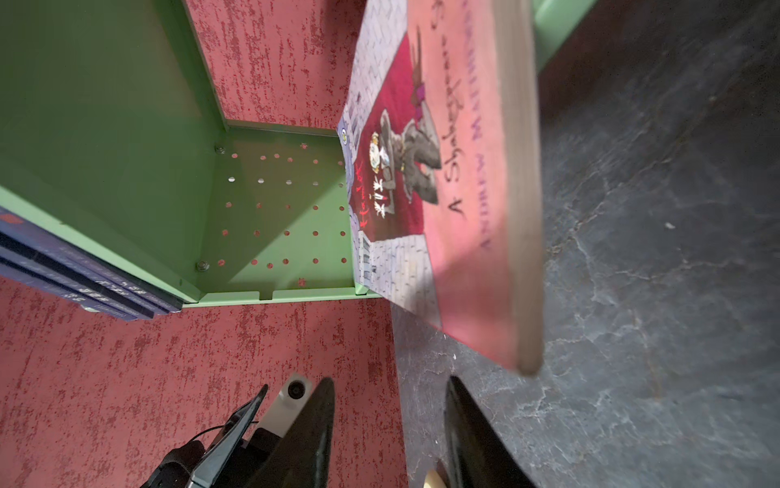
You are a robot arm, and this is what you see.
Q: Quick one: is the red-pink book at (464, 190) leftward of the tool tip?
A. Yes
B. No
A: B. No
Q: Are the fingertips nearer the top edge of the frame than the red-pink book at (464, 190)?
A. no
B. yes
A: A. no
